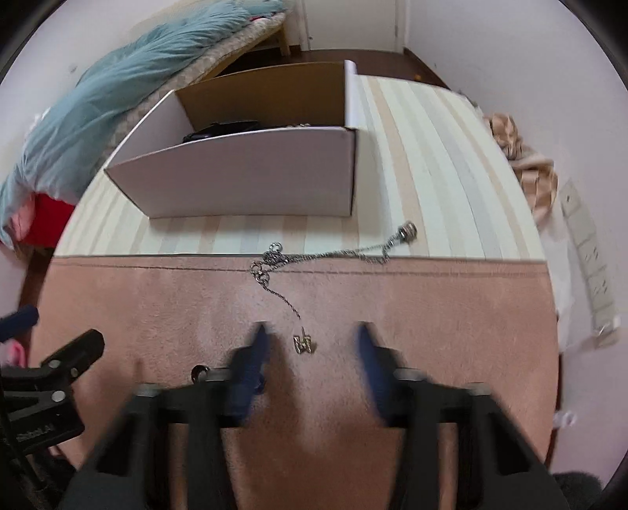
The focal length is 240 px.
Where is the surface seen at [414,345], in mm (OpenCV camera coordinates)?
(57, 44, 122)

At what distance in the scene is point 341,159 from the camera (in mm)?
115

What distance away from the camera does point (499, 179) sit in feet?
0.55

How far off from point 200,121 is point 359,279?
230 mm

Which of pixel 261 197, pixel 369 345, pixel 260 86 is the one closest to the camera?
pixel 369 345

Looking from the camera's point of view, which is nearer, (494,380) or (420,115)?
(494,380)

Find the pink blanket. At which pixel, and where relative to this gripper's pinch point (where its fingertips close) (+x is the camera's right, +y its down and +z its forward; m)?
(432, 306), offset (0.070, -0.013, 0.001)

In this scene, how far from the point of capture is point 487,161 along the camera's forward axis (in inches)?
7.08

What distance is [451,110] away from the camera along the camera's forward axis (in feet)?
0.73

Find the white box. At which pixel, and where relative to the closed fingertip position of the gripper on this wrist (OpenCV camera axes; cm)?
(243, 177), offset (-4.2, -9.0, 0.3)

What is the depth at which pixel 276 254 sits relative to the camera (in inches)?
6.03

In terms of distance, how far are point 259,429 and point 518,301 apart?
0.19 m

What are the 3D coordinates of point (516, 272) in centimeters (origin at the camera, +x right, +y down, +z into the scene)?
(15.0, 0.4, 13.1)

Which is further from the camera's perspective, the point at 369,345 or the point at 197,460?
the point at 369,345

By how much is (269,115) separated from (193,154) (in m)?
0.12

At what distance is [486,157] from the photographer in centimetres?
18.2

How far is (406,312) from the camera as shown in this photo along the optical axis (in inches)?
5.14

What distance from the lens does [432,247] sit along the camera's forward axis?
14.6cm

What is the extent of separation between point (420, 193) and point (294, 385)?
0.16 metres

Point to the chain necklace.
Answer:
(314, 255)
